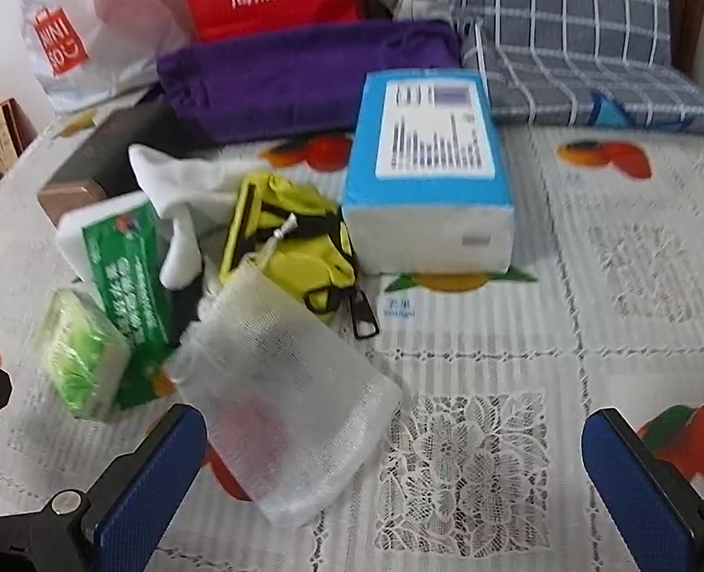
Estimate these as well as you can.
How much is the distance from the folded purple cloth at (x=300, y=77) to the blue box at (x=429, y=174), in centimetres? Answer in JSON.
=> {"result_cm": 30.0}
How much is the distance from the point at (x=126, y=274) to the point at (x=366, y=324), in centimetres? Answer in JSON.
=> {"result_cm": 15.4}
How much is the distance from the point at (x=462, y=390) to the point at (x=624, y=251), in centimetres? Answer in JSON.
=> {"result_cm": 14.6}
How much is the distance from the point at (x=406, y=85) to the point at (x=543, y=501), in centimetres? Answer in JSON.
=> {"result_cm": 27.4}
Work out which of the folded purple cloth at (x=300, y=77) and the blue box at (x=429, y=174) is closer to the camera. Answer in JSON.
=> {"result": "blue box"}
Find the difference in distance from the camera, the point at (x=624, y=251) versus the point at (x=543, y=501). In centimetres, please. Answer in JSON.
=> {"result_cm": 7.7}
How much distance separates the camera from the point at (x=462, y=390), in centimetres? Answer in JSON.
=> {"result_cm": 21.0}
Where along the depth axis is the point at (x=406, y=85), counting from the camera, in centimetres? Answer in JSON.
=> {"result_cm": 29.2}
